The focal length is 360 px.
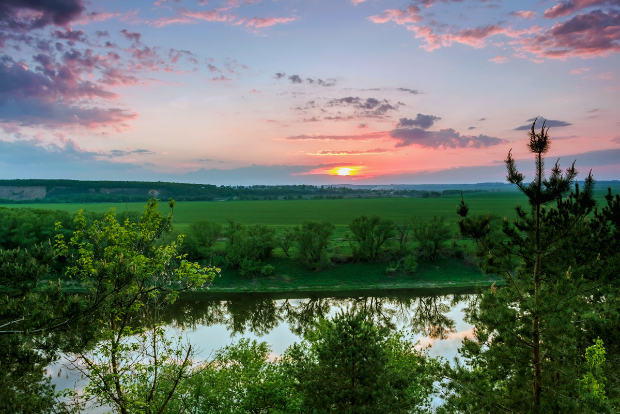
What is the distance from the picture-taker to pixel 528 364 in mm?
8805

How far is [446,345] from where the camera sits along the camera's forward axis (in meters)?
25.3

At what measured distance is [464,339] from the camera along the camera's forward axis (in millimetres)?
9969

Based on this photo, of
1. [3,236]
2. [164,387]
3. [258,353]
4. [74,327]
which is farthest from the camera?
[3,236]

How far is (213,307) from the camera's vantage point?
119 ft

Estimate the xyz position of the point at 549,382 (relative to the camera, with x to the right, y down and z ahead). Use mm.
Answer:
(5745, 4196, 8688)

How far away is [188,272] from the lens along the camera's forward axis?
8383 mm

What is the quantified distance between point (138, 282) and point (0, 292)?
8.34 ft

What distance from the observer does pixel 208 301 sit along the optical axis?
3822 centimetres

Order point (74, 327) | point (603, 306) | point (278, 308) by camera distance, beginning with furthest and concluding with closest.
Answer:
point (278, 308)
point (603, 306)
point (74, 327)

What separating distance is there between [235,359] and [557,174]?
573 inches

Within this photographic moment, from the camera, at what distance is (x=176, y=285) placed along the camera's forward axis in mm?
39812

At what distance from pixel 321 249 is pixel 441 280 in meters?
14.9

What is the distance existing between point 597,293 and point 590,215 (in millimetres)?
9218

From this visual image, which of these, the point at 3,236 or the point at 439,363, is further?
the point at 3,236

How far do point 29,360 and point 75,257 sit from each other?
2.44 meters

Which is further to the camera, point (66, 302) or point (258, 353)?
point (258, 353)

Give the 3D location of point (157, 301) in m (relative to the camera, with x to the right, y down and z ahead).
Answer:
(-3.65, 2.27, 8.69)

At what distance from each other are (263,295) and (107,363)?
3048 centimetres

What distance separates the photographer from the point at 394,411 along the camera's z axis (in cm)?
988

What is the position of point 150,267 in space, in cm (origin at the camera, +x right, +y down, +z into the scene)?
(-346, 132, 787)

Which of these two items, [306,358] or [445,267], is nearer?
[306,358]

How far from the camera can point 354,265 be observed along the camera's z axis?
4656 centimetres
